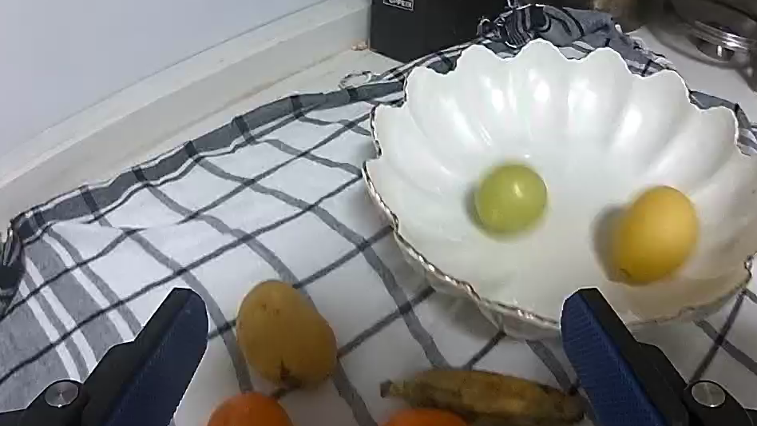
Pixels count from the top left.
If I'm facing the camera, should I look to my left or right of the green fruit at <510, 198> to find the yellow mango?
=> right
After the wrist spins the camera half a turn around its viewing axis, where would the banana be relative to the yellow fruit at <654, 234>: right or left?
=> right
If the banana is pushed straight away from the yellow mango, which way does the banana slide in the image, right or left?
=> right
Suppose the planner flips the frame vertically. Which side, right or left, holds the yellow fruit at <654, 234>?
=> right
In photo terms, if a rope tied to the white scalloped bowl at <550, 105> is pulled rightwards, does the white scalloped bowl at <550, 105> move away from the centre or toward the centre?
=> away from the centre
If this photo were rotated 180 degrees, which would then sit nearer the bottom edge, the green fruit at <510, 198> or the banana?
=> the green fruit
